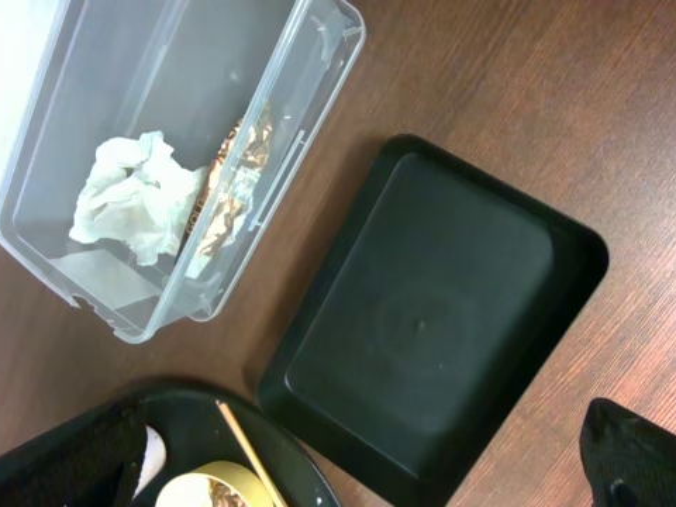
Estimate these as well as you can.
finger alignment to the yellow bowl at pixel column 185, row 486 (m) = left 0.175; down 0.325
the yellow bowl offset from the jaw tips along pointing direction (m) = 0.238
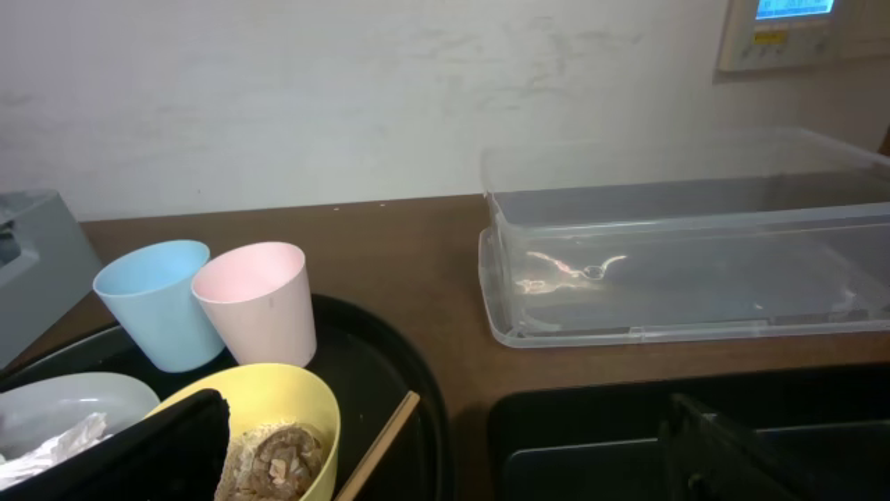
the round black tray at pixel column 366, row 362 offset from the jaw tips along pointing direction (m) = 0.200
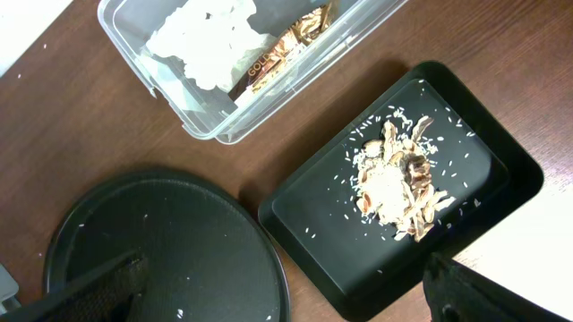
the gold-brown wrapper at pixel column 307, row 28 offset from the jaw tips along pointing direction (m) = 0.299
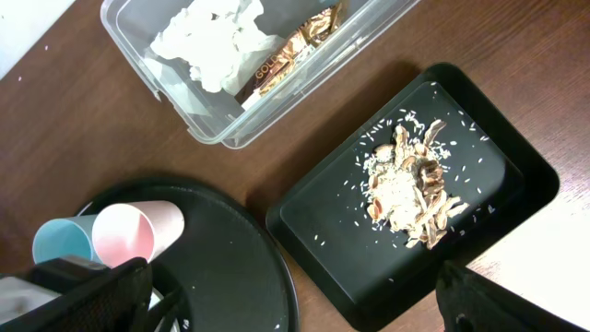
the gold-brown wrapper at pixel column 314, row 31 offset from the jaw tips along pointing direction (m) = 0.298
